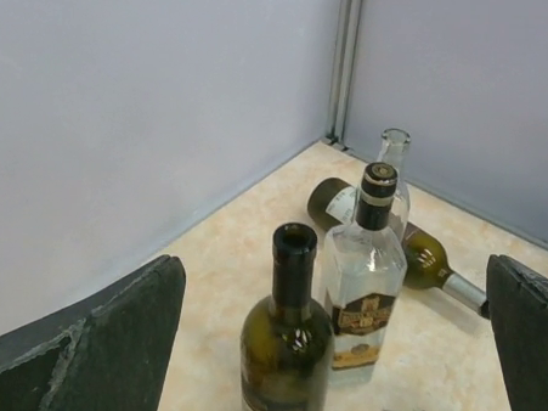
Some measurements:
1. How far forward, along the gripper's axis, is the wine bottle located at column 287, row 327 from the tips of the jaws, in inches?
3.8 inches.
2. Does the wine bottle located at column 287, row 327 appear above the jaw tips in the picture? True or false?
False.
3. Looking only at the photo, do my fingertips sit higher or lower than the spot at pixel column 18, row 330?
Higher.
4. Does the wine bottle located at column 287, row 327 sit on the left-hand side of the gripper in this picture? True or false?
True.
